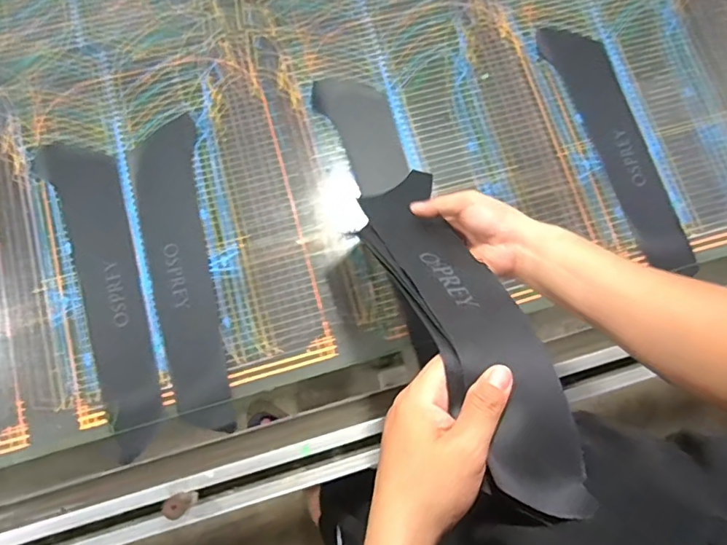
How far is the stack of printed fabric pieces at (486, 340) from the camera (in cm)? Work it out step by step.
Edge pixels: (400, 181), (578, 520)
True span ≈ 34.2 cm
Apparent span = sqrt((578 - 400)^2 + (520 - 181)^2) = 383 px
Focal length ≈ 500 px
Distance from the camera = focal length * true span / apparent span = 500 * 34.2 / 383 = 44.6 cm
